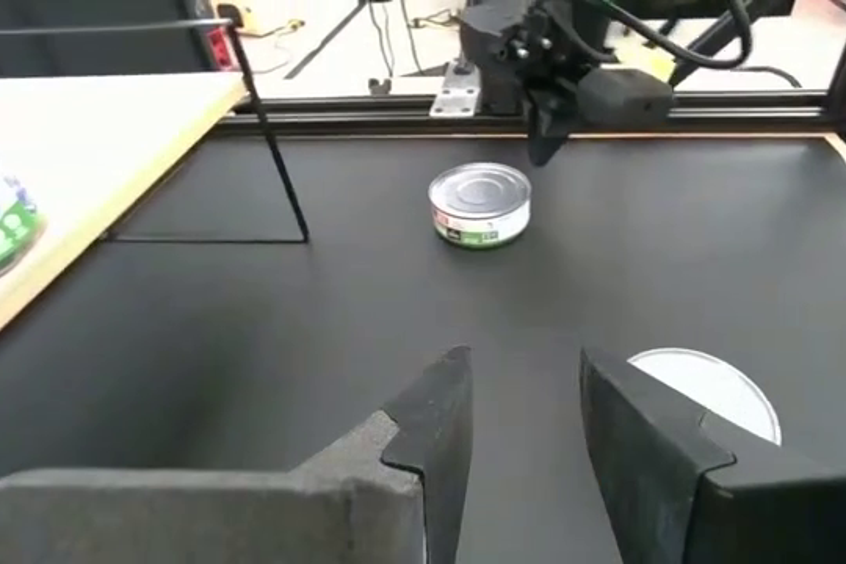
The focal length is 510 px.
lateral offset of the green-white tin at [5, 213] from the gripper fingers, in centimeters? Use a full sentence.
The off-center distance of the green-white tin at [5, 213] from the gripper centerline is 19.1 cm left.

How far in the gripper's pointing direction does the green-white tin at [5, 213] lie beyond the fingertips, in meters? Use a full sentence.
Ignoring sideways offset, the green-white tin at [5, 213] is ahead of the fingertips along the tool axis by 0.093 m.

